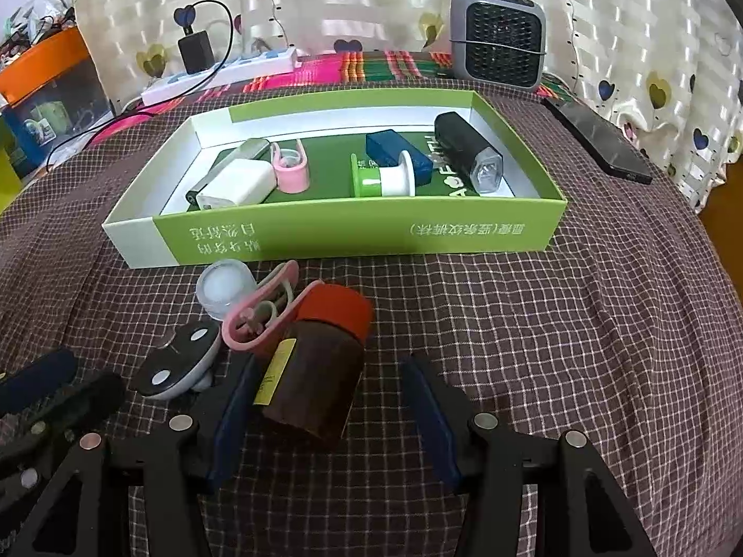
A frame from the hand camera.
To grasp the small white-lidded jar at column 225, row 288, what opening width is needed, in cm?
Somewhere near 2.7 cm.
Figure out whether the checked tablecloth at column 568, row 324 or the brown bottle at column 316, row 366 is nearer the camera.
The brown bottle is closer to the camera.
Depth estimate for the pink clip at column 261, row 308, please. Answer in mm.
Somewhere near 132 mm.
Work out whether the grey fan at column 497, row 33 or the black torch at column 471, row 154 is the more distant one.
The grey fan is more distant.
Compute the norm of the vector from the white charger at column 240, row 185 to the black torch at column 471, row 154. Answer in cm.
~13.5 cm
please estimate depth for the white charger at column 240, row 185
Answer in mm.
172 mm from the camera.
